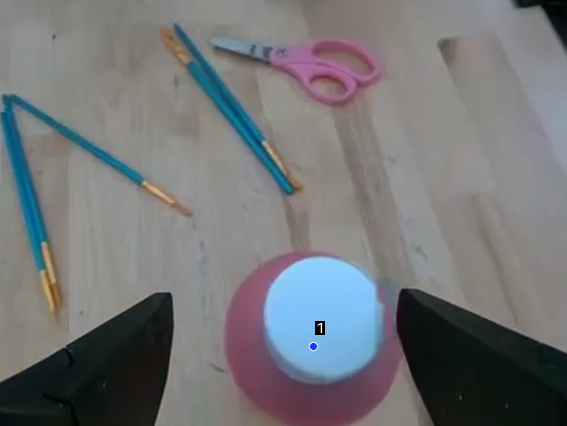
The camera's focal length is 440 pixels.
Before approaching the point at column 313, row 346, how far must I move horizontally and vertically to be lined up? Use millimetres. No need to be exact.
Right: 6 mm; down: 1 mm
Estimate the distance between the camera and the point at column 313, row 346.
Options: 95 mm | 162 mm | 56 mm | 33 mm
95 mm
